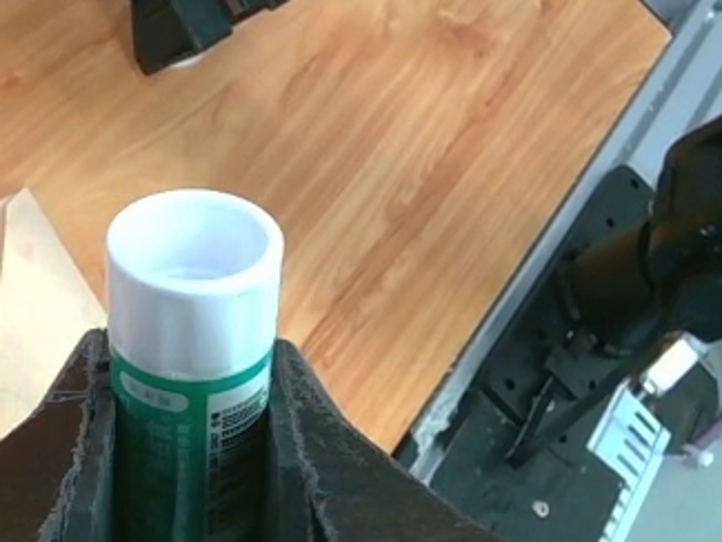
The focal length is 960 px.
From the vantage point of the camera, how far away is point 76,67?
0.46 metres

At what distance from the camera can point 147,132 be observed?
1.548ft

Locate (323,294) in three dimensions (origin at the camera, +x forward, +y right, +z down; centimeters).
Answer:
(49.7, -2.1, 1.2)

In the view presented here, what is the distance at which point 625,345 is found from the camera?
1.817 ft

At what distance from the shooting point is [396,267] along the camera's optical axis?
527 mm

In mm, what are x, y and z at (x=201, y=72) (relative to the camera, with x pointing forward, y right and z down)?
(501, -86, -106)

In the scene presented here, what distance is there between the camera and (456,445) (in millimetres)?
508

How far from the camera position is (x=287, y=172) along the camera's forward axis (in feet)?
1.67

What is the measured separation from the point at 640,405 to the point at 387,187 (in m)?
0.20

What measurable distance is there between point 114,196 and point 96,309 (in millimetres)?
59

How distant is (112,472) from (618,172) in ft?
1.86

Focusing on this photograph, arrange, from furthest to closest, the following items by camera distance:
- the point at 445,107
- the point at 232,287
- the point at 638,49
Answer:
the point at 638,49 → the point at 445,107 → the point at 232,287

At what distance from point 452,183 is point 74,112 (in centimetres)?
22.4

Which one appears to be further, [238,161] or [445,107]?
[445,107]

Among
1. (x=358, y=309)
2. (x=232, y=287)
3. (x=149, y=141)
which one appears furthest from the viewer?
(x=358, y=309)

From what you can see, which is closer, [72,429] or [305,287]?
[72,429]

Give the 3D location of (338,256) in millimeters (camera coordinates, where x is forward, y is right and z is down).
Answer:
(509, -13, -8)

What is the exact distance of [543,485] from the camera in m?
0.52

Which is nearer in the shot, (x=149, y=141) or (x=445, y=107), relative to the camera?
(x=149, y=141)

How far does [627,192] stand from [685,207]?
15.2cm

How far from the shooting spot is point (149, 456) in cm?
10.9

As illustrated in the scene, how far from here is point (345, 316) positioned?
1.640ft
